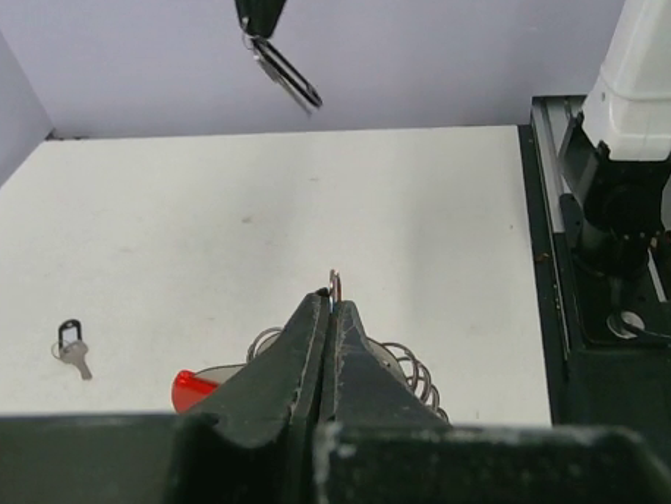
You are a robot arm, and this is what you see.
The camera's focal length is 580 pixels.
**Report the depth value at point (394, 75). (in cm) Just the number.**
76.9

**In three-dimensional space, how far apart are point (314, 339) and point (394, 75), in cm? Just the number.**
71.0

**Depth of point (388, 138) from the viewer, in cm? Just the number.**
75.4

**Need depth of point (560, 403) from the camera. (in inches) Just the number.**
18.0

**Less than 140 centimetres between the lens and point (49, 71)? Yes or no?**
yes

